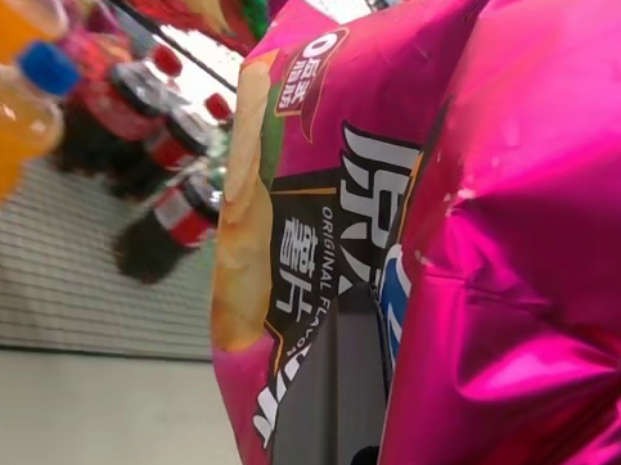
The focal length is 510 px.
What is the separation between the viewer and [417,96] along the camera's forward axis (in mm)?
89

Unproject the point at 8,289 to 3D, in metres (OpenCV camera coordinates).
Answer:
(-0.212, 0.040, 0.360)

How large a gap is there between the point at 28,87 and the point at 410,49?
0.839 ft

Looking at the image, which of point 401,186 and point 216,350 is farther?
point 216,350

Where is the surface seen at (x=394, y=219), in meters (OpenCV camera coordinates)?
(0.016, -0.003, 0.095)

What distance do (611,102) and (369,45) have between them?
0.165ft

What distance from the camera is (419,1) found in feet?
0.299

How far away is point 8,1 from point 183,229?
20.6 cm

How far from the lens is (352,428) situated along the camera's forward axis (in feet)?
0.216

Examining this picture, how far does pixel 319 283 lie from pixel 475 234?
56 mm

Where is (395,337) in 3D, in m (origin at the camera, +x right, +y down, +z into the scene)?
(0.013, 0.016, 0.077)

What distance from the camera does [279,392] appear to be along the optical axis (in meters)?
0.117

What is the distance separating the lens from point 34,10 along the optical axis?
0.382m

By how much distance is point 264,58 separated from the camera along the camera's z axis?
13.9 centimetres

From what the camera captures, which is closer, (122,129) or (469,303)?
(469,303)

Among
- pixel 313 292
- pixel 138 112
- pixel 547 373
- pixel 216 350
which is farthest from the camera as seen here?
pixel 138 112

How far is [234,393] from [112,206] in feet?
1.506

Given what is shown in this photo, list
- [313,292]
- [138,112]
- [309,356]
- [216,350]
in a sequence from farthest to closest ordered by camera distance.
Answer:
[138,112]
[216,350]
[313,292]
[309,356]

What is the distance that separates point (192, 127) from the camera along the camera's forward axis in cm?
51.9

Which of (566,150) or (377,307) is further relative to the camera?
(377,307)

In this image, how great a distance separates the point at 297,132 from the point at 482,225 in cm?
6.1

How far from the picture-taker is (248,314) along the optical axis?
132 mm

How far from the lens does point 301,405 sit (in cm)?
7.1
